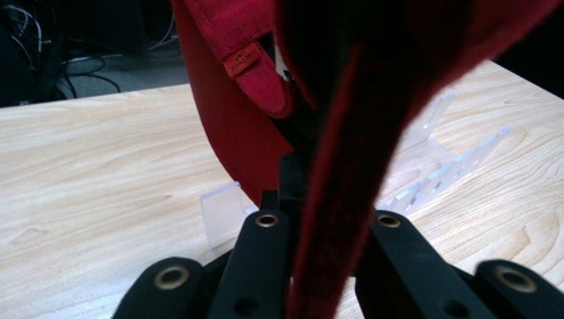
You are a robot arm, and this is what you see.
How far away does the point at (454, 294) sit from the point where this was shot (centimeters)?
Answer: 5.2
